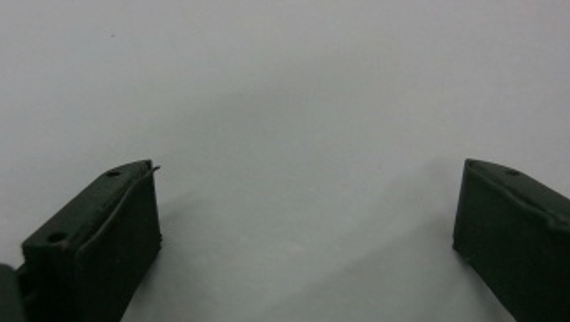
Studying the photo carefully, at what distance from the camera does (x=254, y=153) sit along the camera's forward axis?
0.374ft

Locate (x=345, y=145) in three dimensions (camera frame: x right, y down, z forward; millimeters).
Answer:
(18, -5, 117)

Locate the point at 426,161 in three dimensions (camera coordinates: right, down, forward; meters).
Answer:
(0.043, 0.000, 0.116)

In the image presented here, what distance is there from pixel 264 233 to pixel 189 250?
20 millimetres

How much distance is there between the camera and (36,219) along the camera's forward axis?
4.01 inches

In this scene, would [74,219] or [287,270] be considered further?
[287,270]

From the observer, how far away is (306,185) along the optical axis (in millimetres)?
110

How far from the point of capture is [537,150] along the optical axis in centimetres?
12.1

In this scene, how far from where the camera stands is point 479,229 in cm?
8.2

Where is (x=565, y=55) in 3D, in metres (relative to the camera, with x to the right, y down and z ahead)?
(0.104, -0.039, 0.141)

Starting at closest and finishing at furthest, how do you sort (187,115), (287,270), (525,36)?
(287,270), (187,115), (525,36)

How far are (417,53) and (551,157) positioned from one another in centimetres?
5.4

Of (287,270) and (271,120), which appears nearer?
(287,270)

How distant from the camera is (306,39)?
0.452 feet

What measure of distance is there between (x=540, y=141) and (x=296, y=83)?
0.264 ft

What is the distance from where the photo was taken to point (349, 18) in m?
0.144

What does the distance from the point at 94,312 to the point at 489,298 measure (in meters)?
0.092

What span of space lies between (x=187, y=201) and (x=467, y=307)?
7.8 cm

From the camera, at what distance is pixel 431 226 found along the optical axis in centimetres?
10.7

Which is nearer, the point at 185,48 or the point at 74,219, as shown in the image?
the point at 74,219

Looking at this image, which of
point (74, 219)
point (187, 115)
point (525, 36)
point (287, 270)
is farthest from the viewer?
point (525, 36)

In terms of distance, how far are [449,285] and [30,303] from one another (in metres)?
0.092

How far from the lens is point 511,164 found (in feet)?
0.386
